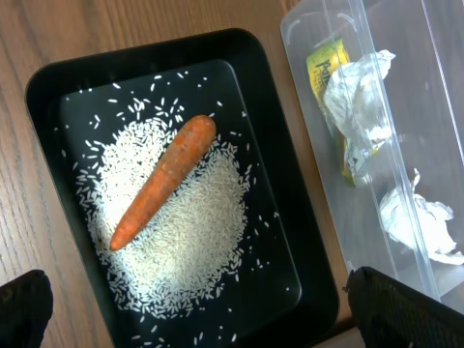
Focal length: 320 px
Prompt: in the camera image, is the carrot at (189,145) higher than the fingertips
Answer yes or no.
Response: Yes.

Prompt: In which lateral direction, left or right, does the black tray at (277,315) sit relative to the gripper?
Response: Right.

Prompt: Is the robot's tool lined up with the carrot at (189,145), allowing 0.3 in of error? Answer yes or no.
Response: No.

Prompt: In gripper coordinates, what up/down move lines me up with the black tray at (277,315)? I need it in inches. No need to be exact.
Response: Down 7 in.

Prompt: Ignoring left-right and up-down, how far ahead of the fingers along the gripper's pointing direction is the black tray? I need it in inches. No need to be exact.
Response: 5 in.

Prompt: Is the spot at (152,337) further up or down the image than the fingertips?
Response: Down.

